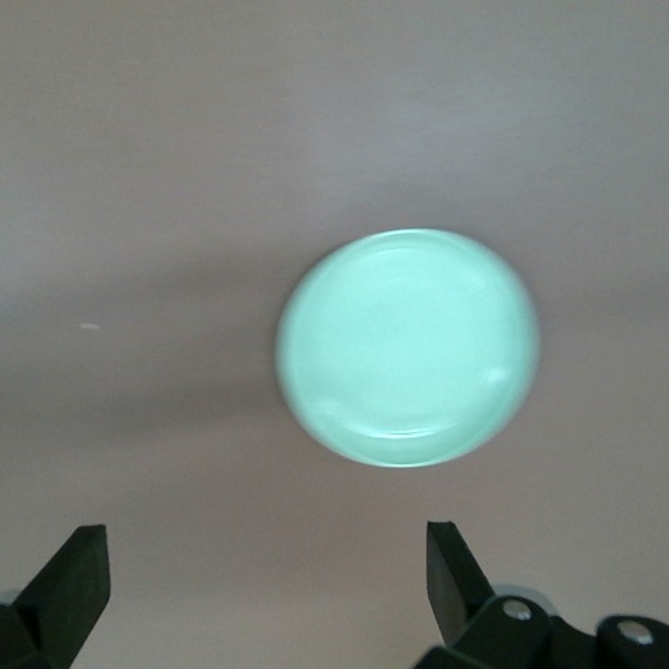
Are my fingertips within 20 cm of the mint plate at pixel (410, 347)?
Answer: No
